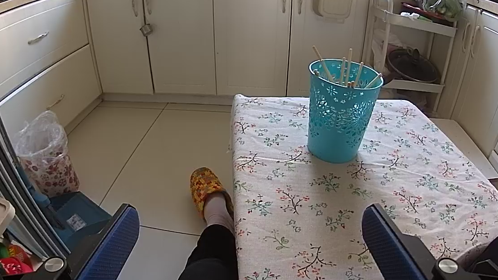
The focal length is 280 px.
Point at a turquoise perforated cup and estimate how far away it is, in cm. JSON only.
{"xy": [341, 115], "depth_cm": 42.9}
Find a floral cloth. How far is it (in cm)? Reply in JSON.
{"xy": [341, 223], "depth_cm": 37.2}
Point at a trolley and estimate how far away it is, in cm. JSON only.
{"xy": [408, 47], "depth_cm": 113.8}
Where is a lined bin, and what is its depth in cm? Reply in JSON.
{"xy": [46, 155], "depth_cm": 78.5}
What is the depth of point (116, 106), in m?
1.547
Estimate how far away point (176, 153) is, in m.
1.193
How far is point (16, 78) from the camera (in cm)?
84.7
